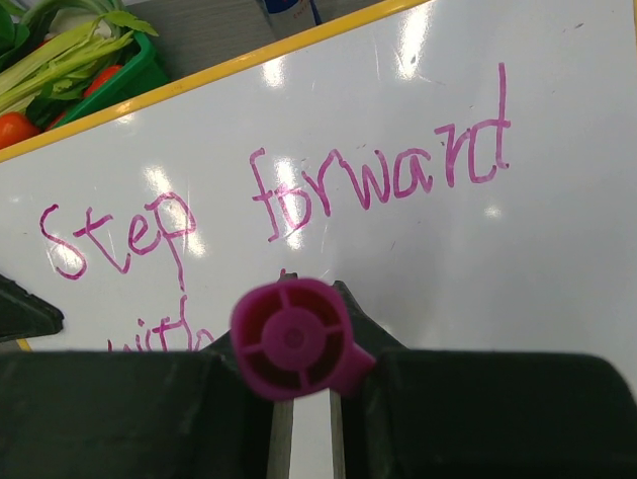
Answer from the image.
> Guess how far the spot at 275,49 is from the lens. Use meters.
0.179 m, roughly.
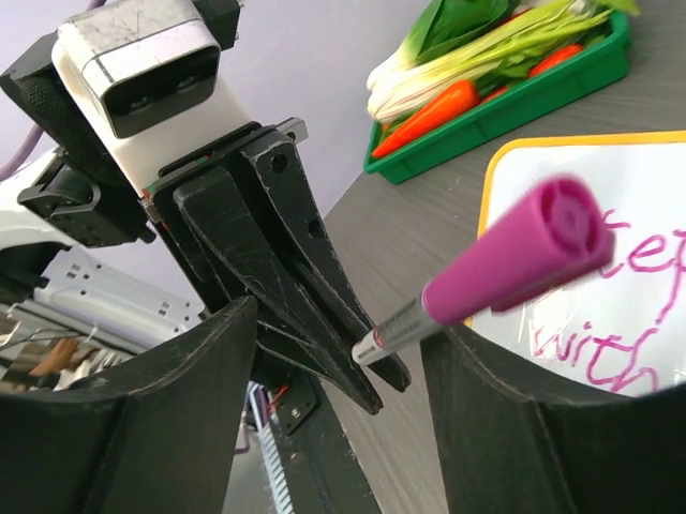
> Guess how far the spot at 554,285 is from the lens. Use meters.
0.060 m, roughly.
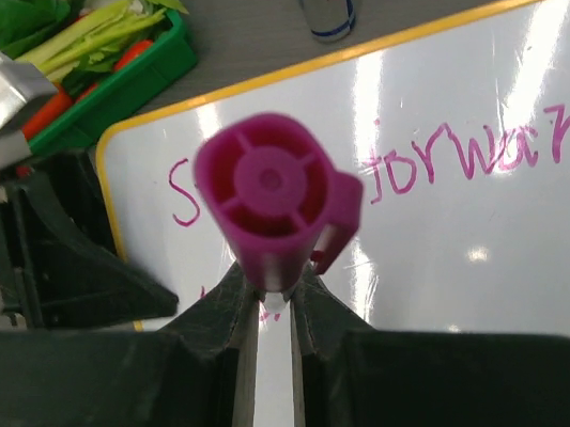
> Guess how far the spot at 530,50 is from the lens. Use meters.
0.201 m, roughly.
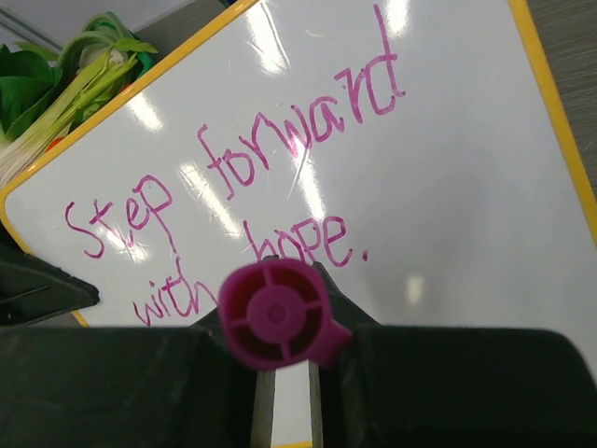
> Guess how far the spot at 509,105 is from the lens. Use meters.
0.167 m, roughly.
